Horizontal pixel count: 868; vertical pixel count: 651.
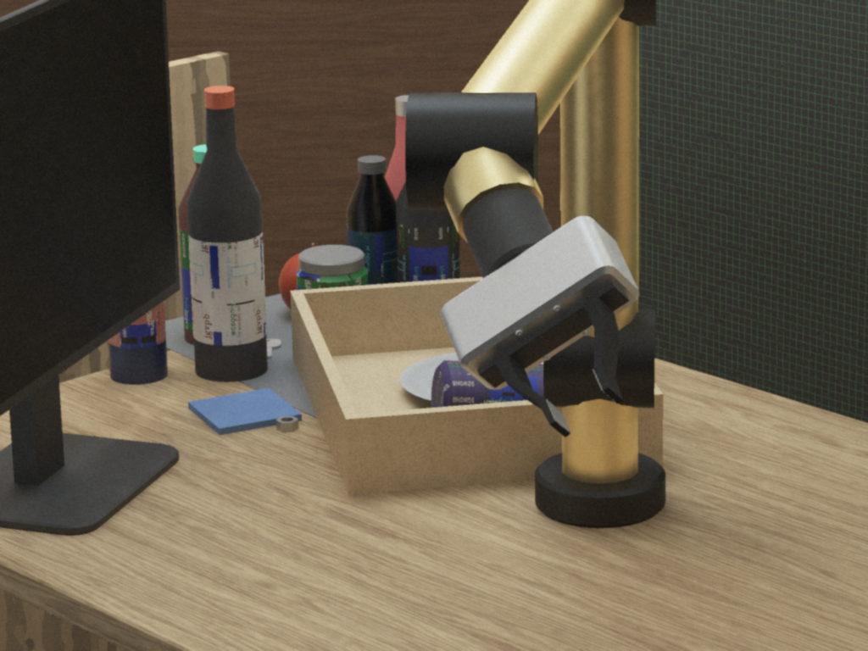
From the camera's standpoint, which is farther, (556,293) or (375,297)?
(375,297)

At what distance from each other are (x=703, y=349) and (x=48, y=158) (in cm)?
103.0

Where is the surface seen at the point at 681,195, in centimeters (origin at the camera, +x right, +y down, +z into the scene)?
(28.7, -15.1, 337.1)

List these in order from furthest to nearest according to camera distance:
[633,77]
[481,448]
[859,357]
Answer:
[859,357]
[481,448]
[633,77]

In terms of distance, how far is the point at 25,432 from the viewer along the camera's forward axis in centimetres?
268.6

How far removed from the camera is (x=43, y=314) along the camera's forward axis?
8.716ft

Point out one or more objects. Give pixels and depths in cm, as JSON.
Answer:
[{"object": "tile", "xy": [242, 411], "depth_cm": 288.7}]

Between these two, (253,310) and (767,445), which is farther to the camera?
(253,310)

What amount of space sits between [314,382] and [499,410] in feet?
0.873

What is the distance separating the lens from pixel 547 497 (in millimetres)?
2615

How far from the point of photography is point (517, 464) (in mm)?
2707

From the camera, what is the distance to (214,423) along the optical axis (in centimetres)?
285.6

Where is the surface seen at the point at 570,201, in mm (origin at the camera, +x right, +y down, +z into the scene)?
(119, -109, 2545)

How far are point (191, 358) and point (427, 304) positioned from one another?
257 millimetres

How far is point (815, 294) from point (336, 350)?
0.570 m

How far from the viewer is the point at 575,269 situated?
83.22 inches

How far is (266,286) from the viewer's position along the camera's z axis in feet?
18.846

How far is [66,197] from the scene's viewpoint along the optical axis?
2680 mm
